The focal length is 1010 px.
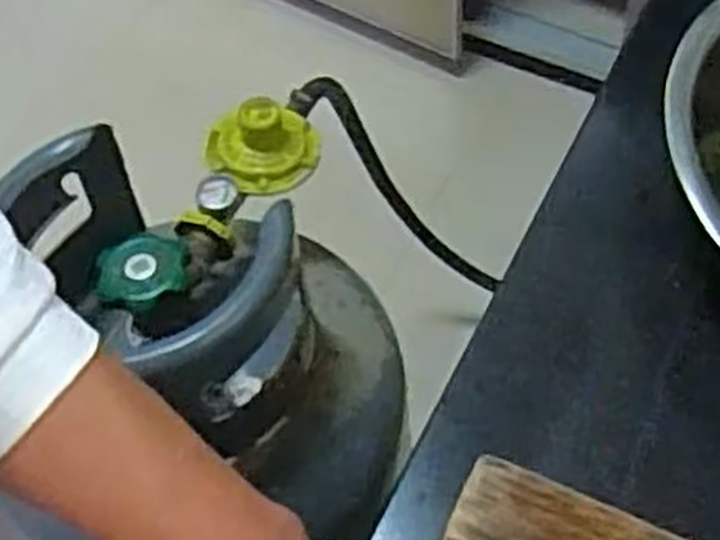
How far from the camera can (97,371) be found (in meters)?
0.390

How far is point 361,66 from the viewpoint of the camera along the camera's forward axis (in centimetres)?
164.8

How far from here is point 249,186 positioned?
0.741 meters

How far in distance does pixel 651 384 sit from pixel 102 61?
1.498 m

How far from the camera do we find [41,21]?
1816 millimetres

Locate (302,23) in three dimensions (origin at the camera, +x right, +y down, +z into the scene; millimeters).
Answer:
(-91, -404, 1671)

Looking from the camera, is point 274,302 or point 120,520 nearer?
point 120,520

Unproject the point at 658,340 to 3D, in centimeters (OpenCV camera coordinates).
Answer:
(15.1, 3.6, 49.8)

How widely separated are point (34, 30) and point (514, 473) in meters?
1.587

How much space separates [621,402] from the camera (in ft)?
1.602

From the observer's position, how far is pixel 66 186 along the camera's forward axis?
70.8 centimetres

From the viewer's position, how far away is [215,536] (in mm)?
385

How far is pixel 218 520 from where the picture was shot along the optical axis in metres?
0.388

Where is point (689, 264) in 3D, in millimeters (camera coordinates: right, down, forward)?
(174, -2, 514)

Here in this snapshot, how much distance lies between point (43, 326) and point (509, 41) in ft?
4.222

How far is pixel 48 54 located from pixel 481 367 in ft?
4.897

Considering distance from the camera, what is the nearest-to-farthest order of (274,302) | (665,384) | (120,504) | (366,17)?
(120,504) → (665,384) → (274,302) → (366,17)

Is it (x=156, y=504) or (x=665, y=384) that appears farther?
(x=665, y=384)

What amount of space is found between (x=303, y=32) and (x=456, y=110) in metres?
0.281

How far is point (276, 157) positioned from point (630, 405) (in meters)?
0.352

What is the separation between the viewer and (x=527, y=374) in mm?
500

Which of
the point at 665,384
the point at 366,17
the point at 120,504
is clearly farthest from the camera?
the point at 366,17

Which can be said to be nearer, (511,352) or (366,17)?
(511,352)
